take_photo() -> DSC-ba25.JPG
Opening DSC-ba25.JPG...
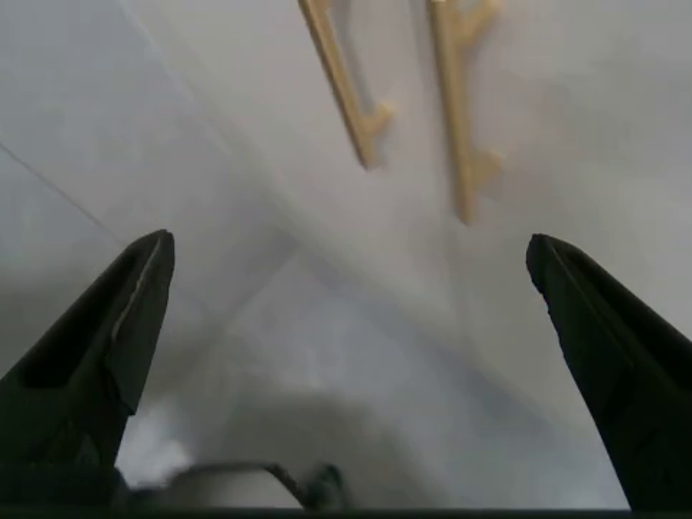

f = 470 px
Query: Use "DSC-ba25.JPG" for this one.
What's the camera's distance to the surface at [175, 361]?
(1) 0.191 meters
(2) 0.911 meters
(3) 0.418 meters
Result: 2
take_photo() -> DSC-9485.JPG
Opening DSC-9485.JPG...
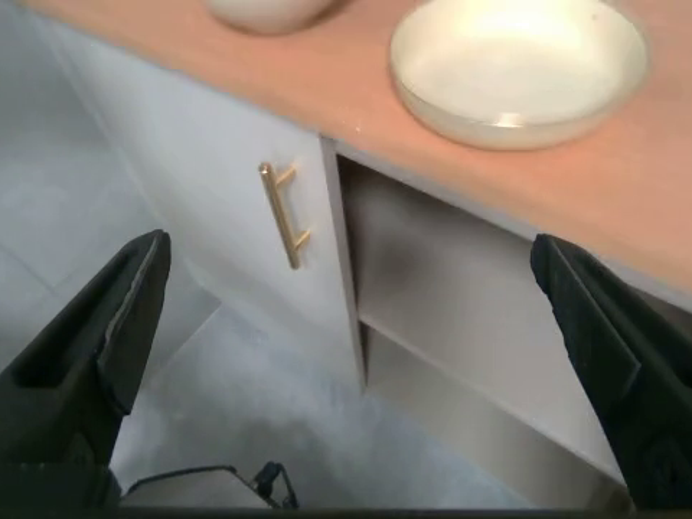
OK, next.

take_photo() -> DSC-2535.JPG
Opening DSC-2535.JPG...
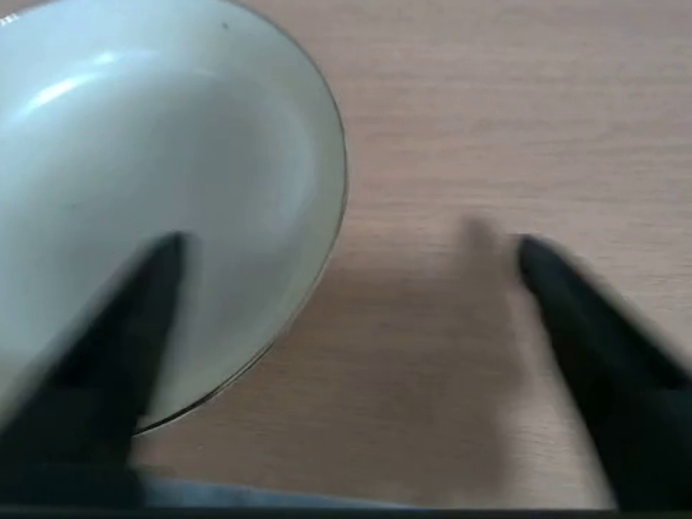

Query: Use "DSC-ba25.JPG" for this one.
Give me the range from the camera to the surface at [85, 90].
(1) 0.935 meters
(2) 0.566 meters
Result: 2
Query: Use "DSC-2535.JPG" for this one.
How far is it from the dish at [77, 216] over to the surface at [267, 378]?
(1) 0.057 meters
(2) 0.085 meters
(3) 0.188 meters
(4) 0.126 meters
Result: 2
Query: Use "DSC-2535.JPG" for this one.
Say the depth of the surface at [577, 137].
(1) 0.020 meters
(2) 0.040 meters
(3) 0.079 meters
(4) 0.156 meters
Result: 4
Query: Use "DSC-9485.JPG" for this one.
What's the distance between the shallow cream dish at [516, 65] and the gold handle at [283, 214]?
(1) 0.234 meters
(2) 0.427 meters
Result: 1
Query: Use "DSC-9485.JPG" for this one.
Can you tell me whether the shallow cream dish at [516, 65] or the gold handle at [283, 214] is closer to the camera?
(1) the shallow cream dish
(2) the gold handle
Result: 1
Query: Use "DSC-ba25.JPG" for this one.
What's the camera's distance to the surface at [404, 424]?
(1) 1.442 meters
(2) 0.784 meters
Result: 2
